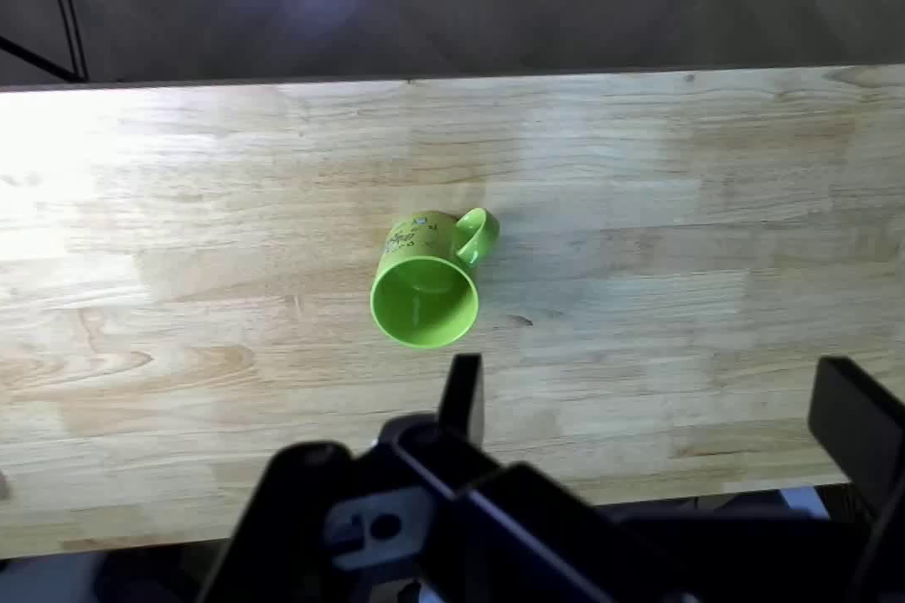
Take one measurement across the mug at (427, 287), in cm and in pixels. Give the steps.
True size ~ 12.3 cm
Opposite edges: (412, 346), (447, 212)
Size in pixels = sqrt((447 - 412)**2 + (346 - 212)**2) = 138 px
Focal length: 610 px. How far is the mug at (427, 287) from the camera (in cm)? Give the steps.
Depth = focal length * true size / size in pixels = 610 * 12.3 / 138 = 54.4 cm
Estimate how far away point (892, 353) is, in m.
0.688
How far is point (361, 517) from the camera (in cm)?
11.1
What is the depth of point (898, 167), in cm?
57.3
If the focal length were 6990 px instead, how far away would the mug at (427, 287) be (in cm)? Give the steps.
Depth = focal length * true size / size in pixels = 6990 * 12.3 / 138 = 623.0 cm
